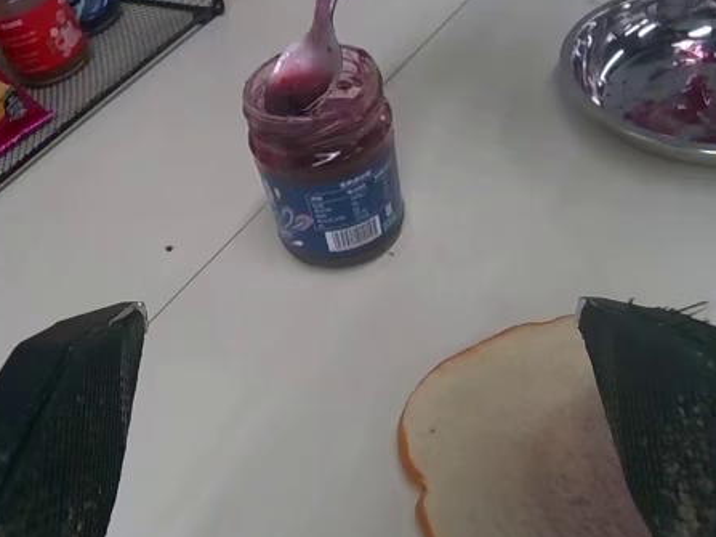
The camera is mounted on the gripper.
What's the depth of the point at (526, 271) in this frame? 25.8 centimeters
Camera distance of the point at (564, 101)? 32.4 centimeters
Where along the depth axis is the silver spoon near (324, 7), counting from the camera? 23.2 centimeters
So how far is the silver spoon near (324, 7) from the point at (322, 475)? 16.7 centimeters
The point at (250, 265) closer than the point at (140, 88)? yes
